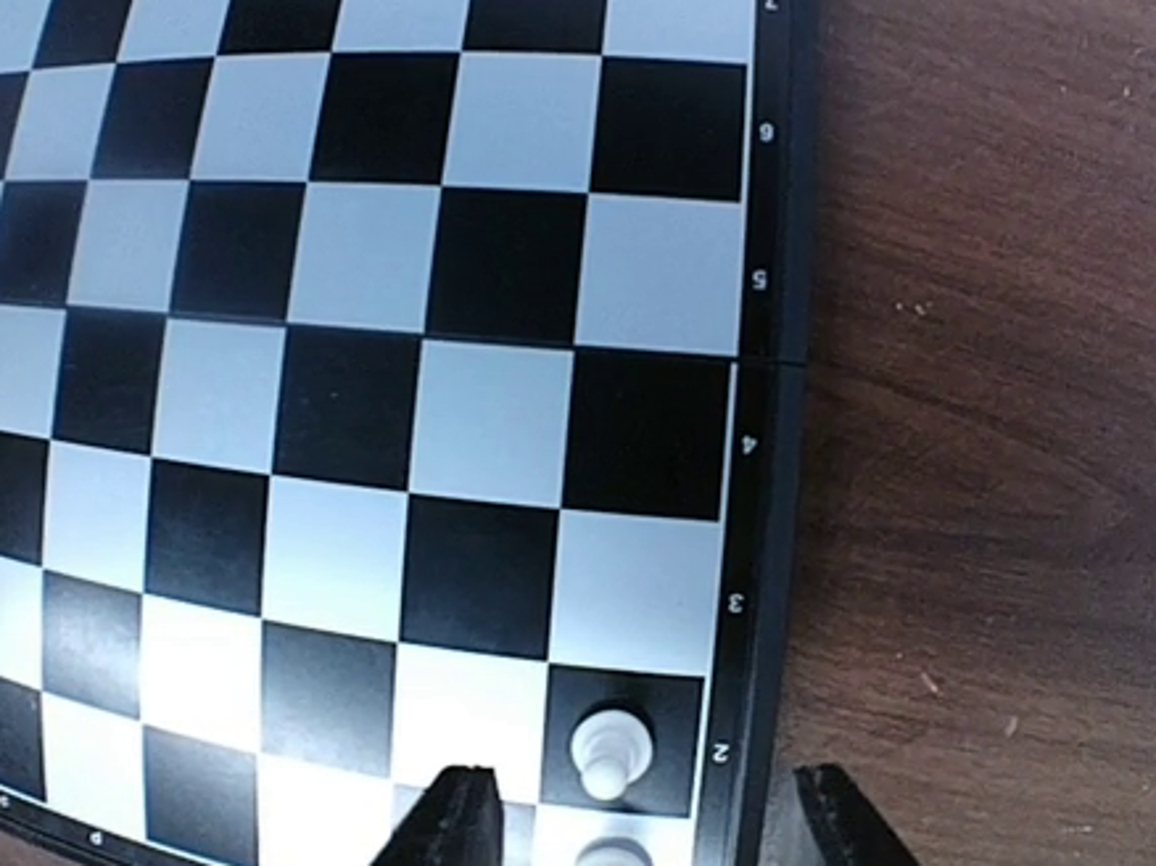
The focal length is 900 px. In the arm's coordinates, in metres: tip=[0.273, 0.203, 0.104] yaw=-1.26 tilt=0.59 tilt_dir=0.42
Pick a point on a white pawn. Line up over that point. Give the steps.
White pawn: pixel (608, 743)
Spot straight below the gripper: (668, 674)
Error right in the image ≈ -0.011 m
Error up in the image ≈ -0.012 m
Image right, in the arm's axes = (cos(yaw), sin(yaw)) = (cos(-1.26), sin(-1.26)) = (0.306, -0.952)
Image up, in the arm's axes = (-sin(yaw), cos(yaw)) = (0.952, 0.306)
Move = error right × image right + error up × image up = -0.011 × (0.306, -0.952) + (-0.012) × (0.952, 0.306) = (-0.015, 0.007) m
Goal = tip + move = (0.273, 0.203) + (-0.015, 0.007) = (0.258, 0.210) m
Length of the move = √((-0.015)² + 0.007²) = 0.017 m
Lined up already (within 0.02 m)? 0.017 < 0.02, so yes
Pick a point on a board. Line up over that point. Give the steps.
Board: pixel (310, 431)
Spot straight below the gripper: (668, 674)
Error right in the image ≈ -0.074 m
Error up in the image ≈ 0.049 m
Image right, in the arm's axes = (cos(yaw), sin(yaw)) = (cos(-1.26), sin(-1.26)) = (0.306, -0.952)
Image up, in the arm's axes = (-sin(yaw), cos(yaw)) = (0.952, 0.306)
Move = error right × image right + error up × image up = -0.074 × (0.306, -0.952) + 0.049 × (0.952, 0.306) = (0.024, 0.085) m
Goal = tip + move = (0.273, 0.203) + (0.024, 0.085) = (0.297, 0.288) m
Length of the move = √(0.024² + 0.085²) = 0.088 m
Lined up already (within 0.02 m)? 0.088 ≥ 0.02, so no
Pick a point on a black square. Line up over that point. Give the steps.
Black square: pixel (481, 558)
Spot straight below the gripper: (668, 674)
Error right in the image ≈ -0.037 m
Error up in the image ≈ 0.023 m
Image right, in the arm's axes = (cos(yaw), sin(yaw)) = (cos(-1.26), sin(-1.26)) = (0.306, -0.952)
Image up, in the arm's axes = (-sin(yaw), cos(yaw)) = (0.952, 0.306)
Move = error right × image right + error up × image up = -0.037 × (0.306, -0.952) + 0.023 × (0.952, 0.306) = (0.011, 0.042) m
Goal = tip + move = (0.273, 0.203) + (0.011, 0.042) = (0.284, 0.245) m
Length of the move = √(0.011² + 0.042²) = 0.043 m
Lined up already (within 0.02 m)? 0.043 ≥ 0.02, so no
